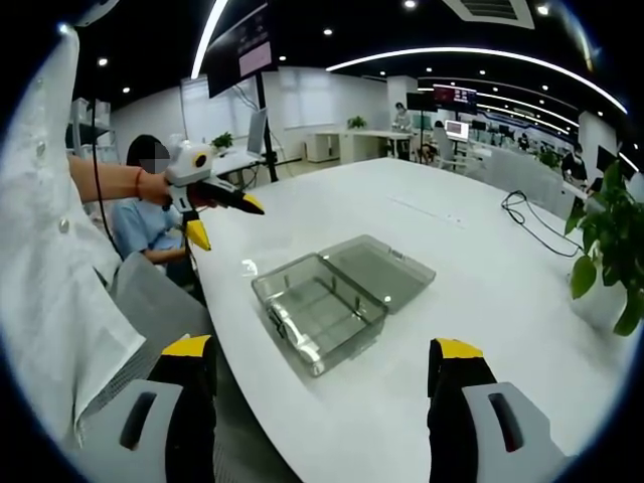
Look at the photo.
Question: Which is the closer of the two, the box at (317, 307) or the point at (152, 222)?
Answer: box at (317, 307)

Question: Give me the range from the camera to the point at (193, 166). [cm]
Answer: 27

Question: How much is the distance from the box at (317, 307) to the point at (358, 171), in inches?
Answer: 32

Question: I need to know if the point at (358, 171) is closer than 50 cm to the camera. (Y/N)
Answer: N

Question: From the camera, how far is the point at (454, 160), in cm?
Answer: 186

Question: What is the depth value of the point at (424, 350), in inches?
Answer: 9

